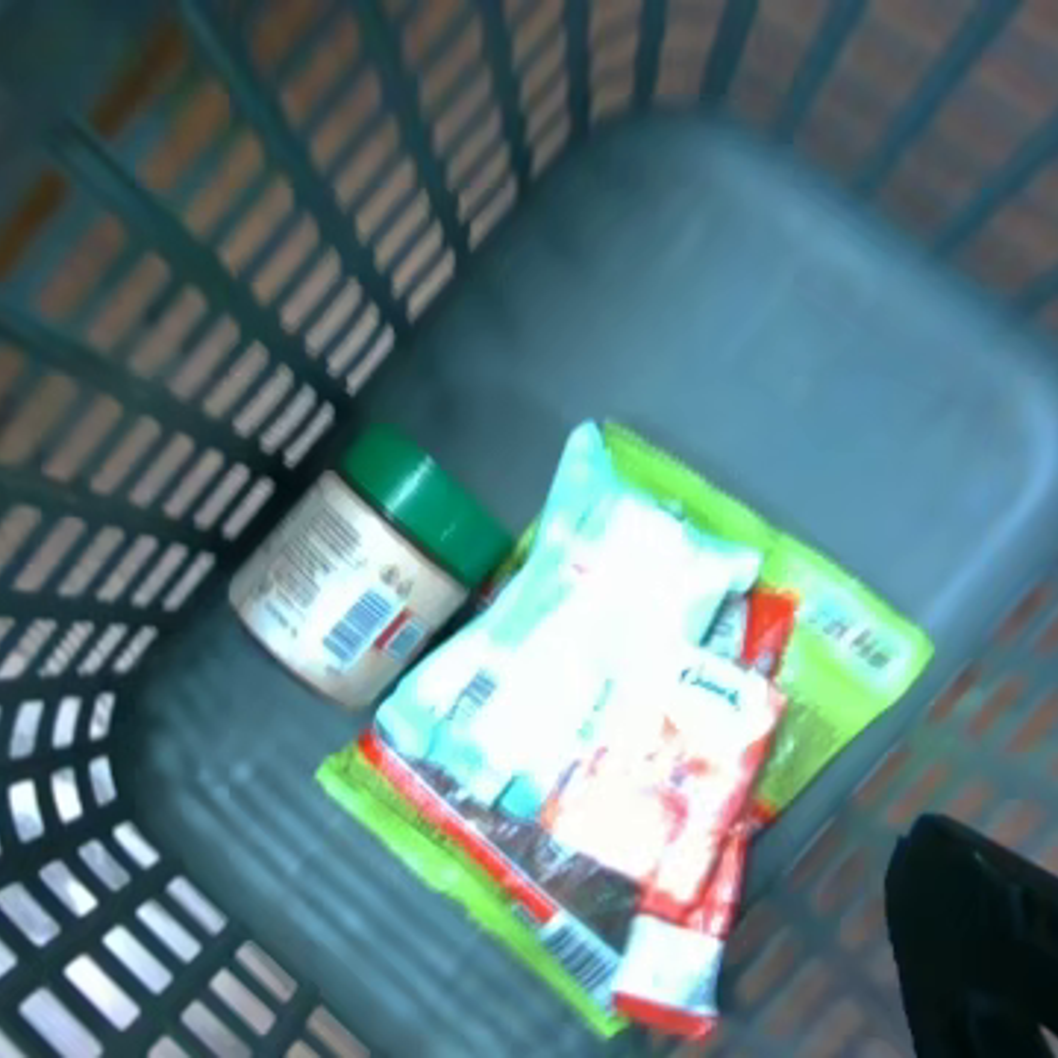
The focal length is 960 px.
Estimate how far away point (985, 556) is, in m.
0.34
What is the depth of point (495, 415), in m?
0.38
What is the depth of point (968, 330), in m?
0.35
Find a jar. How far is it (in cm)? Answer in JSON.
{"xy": [389, 542], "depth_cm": 30.9}
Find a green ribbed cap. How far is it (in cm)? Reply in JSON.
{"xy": [389, 468], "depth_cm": 31.3}
